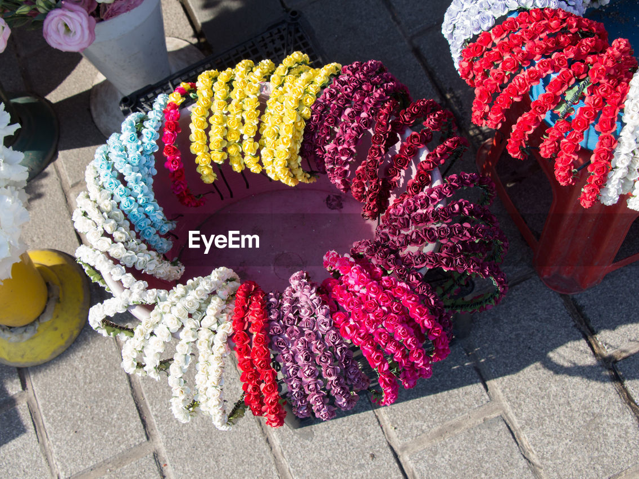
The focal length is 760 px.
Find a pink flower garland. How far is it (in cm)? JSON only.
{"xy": [386, 323], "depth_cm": 80.5}
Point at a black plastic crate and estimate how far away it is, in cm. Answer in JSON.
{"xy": [227, 59], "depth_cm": 116.5}
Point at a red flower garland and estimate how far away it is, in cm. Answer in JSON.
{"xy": [256, 355], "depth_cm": 81.8}
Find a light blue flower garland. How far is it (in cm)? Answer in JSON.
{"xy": [136, 173], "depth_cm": 89.4}
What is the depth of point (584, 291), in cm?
114.5
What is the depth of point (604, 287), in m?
1.145
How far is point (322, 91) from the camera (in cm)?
92.2
